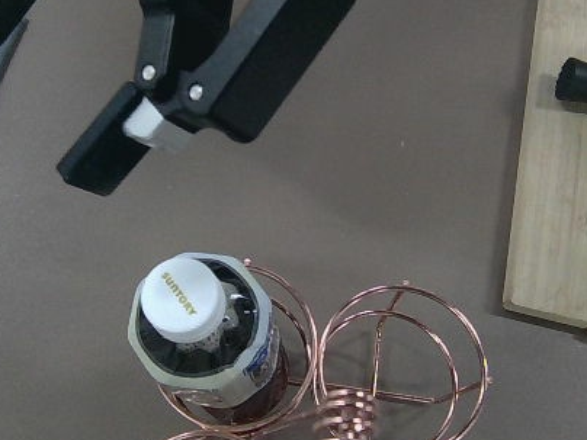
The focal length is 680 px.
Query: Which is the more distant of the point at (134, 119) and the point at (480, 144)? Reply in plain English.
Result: Of the point at (134, 119) and the point at (480, 144), the more remote from the camera is the point at (480, 144).
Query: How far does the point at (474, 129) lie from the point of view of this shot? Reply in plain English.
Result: The distance from the camera to the point at (474, 129) is 530 millimeters.
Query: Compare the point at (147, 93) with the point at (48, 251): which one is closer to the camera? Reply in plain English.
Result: Between the point at (147, 93) and the point at (48, 251), the one more in the foreground is the point at (147, 93).
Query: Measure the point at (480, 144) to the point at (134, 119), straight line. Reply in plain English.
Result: Measured in 3D, the distance from the point at (480, 144) to the point at (134, 119) is 378 millimeters.
